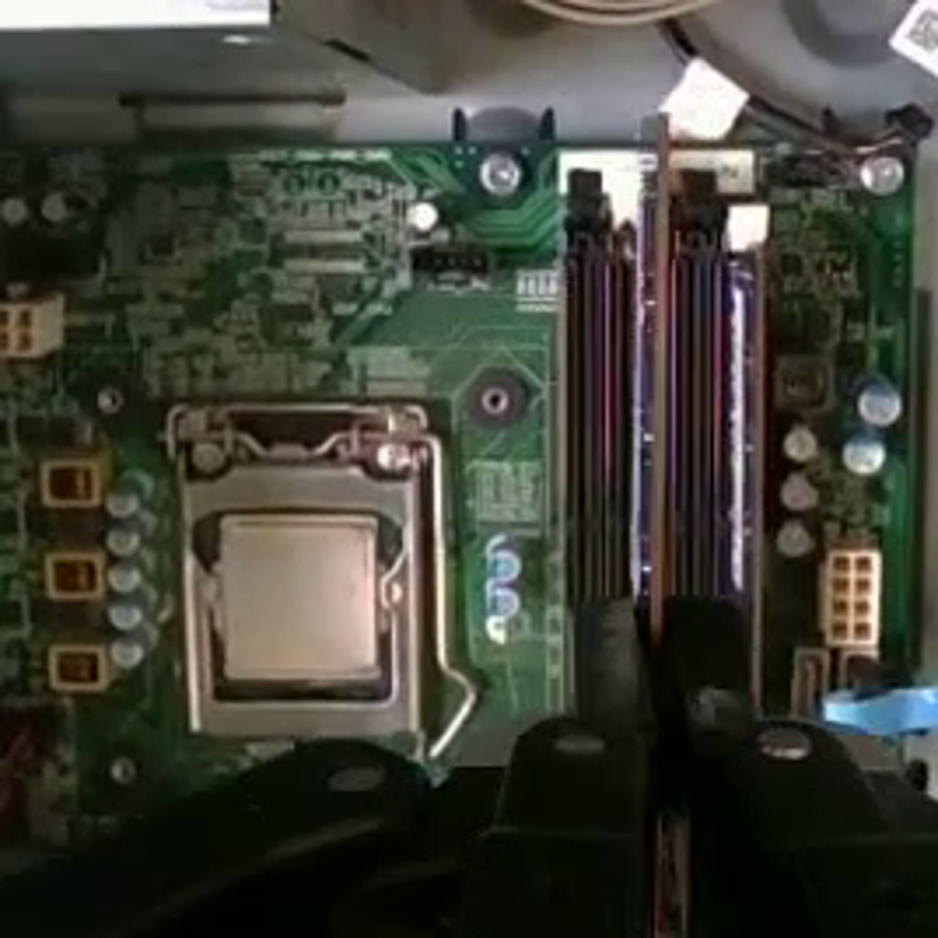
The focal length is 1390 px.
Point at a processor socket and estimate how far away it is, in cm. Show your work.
Position in the image: (309, 502)
Edges: (182, 573), (438, 568)
Size in the image = √((438 - 182)² + (573 - 568)²) = 256 px
Actual size ≈ 4.9 cm
Distance = focal length × actual size / size in the image = 1390 × 4.9 / 256 = 26.6 cm
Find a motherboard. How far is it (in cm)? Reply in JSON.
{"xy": [145, 467], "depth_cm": 27.0}
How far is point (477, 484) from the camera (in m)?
0.270
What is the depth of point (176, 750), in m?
0.276
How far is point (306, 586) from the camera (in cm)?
26.7
